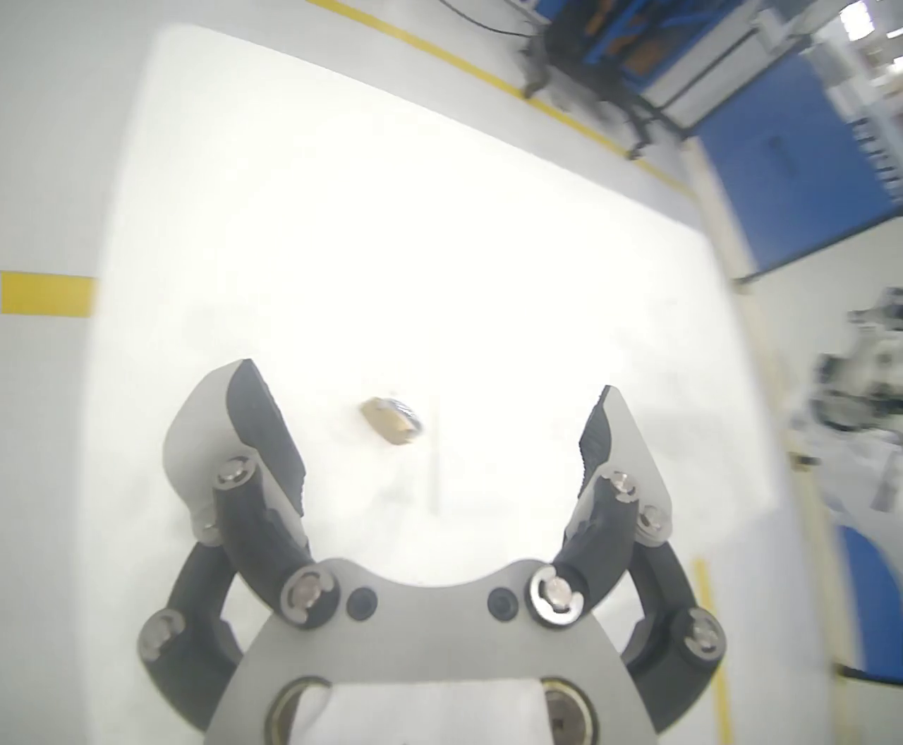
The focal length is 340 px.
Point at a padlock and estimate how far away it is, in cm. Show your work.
Location: (394, 422)
Endpoints: (373, 397), (412, 442)
Span in pixels = √((412 − 373)² + (442 − 397)²) = 60 px
Physical span ≈ 4.5 cm
Depth = focal length × physical span ÷ span in pixels = 340 × 4.5 ÷ 60 = 25.5 cm
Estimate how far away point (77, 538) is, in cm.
17.1
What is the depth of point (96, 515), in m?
0.178
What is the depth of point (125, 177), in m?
0.222
